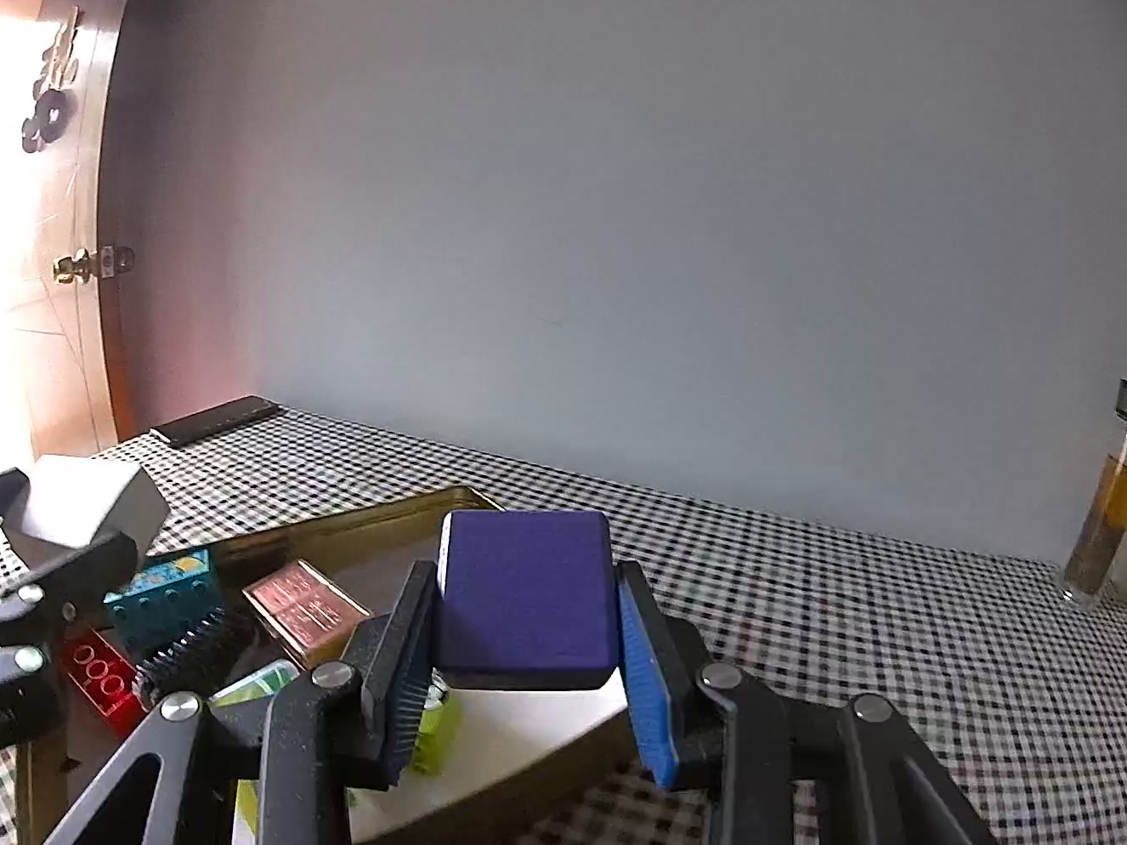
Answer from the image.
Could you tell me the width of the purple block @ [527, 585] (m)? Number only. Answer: 0.036
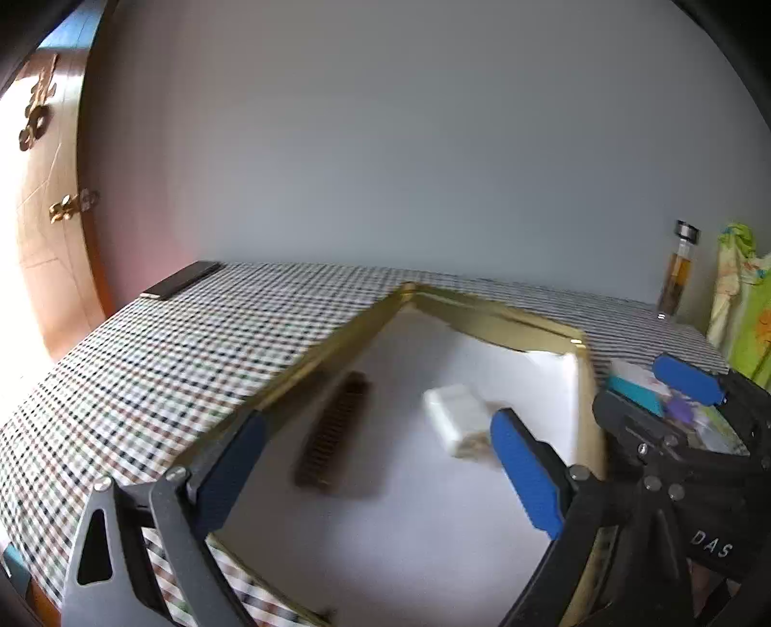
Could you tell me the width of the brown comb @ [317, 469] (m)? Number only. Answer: 0.023
